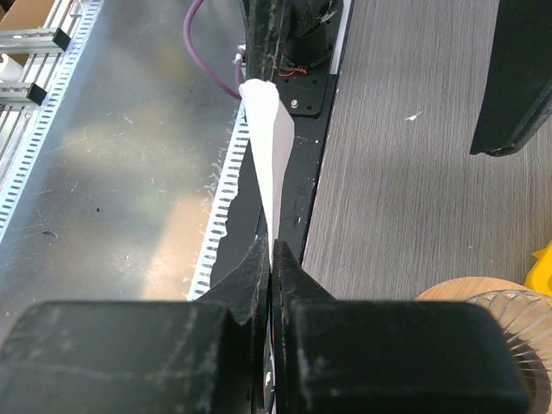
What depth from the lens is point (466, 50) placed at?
1.379ft

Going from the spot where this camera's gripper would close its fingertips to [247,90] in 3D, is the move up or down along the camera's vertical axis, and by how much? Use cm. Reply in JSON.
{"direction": "up", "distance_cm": 5.6}

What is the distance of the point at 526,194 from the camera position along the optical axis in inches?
13.95

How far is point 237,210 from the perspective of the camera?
429 millimetres

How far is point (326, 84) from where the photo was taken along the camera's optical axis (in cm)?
45.0

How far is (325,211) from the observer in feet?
1.32

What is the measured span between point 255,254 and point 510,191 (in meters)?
0.35

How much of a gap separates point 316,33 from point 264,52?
35.1cm

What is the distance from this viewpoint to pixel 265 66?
0.10 meters

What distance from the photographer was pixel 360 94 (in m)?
0.44

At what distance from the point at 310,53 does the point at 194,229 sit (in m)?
0.27

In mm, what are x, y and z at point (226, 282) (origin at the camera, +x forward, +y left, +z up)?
(95, 14, -21)

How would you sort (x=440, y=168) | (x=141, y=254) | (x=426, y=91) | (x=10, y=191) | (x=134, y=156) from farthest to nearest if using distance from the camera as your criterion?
(x=10, y=191) > (x=134, y=156) > (x=141, y=254) > (x=426, y=91) > (x=440, y=168)

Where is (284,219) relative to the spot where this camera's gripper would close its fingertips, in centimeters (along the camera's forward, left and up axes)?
(26.4, -1.1, 0.2)

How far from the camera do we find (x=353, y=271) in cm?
37.5

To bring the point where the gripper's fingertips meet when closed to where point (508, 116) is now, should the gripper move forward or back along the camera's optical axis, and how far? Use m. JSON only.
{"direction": "back", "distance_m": 0.030}

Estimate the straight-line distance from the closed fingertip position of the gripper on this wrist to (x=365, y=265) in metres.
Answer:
0.25

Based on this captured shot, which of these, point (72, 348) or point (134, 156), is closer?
point (72, 348)

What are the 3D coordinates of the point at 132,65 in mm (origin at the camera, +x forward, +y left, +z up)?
(556, 240, 233)

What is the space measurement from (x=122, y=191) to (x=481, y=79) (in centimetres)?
49.5

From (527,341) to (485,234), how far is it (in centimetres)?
17.5

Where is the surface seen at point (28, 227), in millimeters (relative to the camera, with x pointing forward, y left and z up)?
(507, 377, -31)

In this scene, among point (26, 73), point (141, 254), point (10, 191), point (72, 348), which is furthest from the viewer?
point (26, 73)

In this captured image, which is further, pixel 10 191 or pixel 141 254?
pixel 10 191

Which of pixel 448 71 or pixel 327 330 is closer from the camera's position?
pixel 327 330

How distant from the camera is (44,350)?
3.1 cm

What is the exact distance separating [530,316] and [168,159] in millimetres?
435
